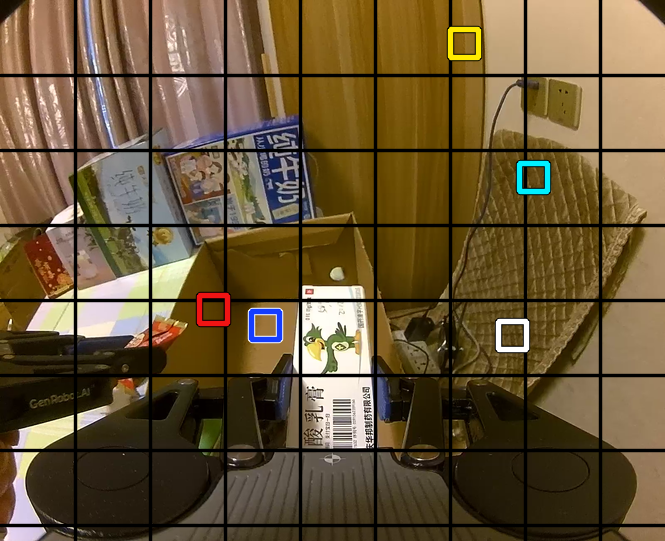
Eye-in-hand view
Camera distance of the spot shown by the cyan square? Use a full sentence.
The camera's distance to the spot shown by the cyan square comes out to 50.4cm.
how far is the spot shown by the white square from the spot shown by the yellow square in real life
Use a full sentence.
The straight-line distance between the spot shown by the yellow square and the spot shown by the white square is 71.3cm.
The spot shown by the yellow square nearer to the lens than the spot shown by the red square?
No
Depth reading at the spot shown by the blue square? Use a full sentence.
The spot shown by the blue square lies at roughly 45.4cm from the camera.
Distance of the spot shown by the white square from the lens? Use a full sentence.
From the viewpoint of this photo, the spot shown by the white square is 63.4cm away.
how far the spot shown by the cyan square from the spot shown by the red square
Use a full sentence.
Going straight from the spot shown by the cyan square to the spot shown by the red square covers 63.3cm.
